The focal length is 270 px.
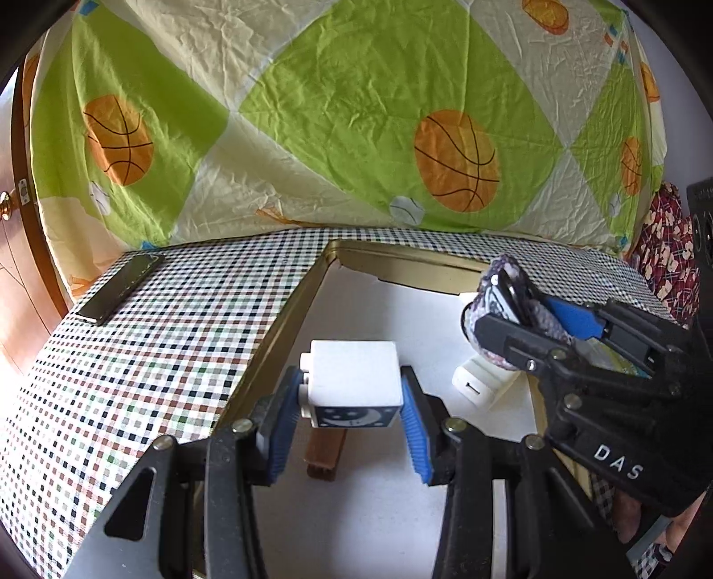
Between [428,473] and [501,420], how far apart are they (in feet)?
0.431

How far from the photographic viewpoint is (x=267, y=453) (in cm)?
6.9

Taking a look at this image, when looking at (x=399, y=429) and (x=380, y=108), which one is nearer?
(x=399, y=429)

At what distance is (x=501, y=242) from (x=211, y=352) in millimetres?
478

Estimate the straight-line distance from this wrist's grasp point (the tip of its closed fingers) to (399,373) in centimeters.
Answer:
3.1

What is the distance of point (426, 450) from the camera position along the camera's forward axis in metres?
0.070

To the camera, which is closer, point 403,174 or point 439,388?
point 439,388

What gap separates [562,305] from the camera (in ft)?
0.386

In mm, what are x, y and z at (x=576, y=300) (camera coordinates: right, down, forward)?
(329, -6, 291)

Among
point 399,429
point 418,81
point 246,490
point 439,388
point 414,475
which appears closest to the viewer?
point 246,490

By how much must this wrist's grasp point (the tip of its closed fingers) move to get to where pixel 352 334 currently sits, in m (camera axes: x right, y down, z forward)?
(0.003, -0.010, 0.092)

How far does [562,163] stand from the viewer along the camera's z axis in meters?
0.331

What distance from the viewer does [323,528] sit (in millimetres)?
104

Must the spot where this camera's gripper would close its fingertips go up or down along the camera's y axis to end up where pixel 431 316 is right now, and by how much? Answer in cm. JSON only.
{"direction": "up", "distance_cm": 2.4}

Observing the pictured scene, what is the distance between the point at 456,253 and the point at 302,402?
34.1cm

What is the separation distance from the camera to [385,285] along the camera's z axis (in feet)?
0.918

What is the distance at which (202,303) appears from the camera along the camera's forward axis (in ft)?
0.867

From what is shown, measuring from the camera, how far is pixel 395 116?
29.0 cm

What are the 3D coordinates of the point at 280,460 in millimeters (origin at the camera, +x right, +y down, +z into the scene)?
(-22, 50, 75)

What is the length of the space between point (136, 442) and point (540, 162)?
0.622m

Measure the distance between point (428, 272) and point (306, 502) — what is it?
9.15 inches

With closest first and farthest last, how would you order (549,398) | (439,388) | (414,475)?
(549,398), (414,475), (439,388)

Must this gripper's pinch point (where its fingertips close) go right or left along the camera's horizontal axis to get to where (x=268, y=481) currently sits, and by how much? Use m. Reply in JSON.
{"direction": "left", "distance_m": 0.023}

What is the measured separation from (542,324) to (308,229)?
1.186ft

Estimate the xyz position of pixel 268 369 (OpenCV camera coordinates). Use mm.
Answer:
(-51, 42, 165)

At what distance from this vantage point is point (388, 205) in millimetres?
389
